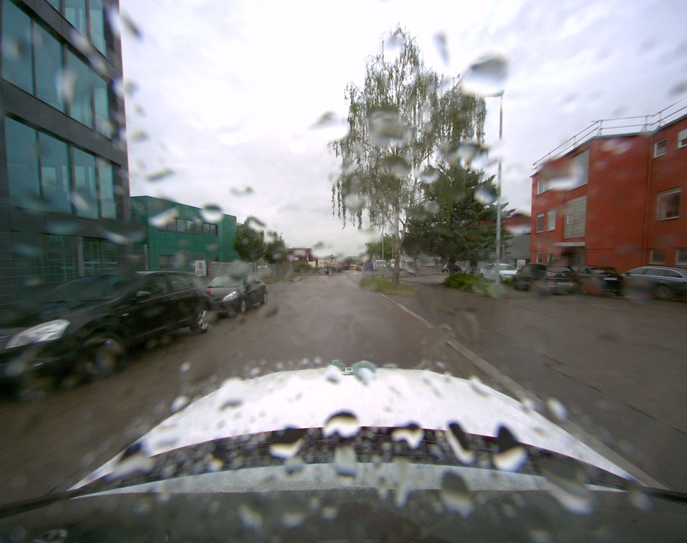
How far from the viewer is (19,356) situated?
3.13 metres

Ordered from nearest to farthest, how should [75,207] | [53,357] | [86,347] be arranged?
[53,357], [86,347], [75,207]

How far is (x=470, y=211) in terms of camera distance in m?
14.7

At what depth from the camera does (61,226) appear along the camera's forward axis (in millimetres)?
10617

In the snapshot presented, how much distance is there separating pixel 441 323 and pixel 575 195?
1937cm

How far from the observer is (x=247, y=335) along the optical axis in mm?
6175

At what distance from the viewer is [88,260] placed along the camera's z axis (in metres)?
7.80

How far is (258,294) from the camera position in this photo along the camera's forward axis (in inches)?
401

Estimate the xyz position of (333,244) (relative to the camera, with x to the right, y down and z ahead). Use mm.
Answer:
(-3075, -5274, 53683)

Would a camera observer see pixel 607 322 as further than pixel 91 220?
No

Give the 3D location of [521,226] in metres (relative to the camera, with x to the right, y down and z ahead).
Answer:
(19.42, -4.81, 28.84)

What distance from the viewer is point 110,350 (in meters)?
3.92

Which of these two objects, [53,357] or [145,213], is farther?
[145,213]

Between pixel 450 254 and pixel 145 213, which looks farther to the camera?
pixel 145 213

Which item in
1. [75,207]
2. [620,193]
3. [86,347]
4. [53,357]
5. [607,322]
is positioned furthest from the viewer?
[620,193]

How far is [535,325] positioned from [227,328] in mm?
7743

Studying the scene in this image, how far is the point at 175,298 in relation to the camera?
18.2 feet

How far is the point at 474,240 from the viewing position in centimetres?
1490

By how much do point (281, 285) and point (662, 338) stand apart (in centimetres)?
2215

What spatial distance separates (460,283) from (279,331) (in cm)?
1134

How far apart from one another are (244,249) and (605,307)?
33.6m

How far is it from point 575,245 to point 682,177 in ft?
18.2

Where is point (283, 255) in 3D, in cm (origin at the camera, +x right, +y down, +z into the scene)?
(-1120, -245, 4483)
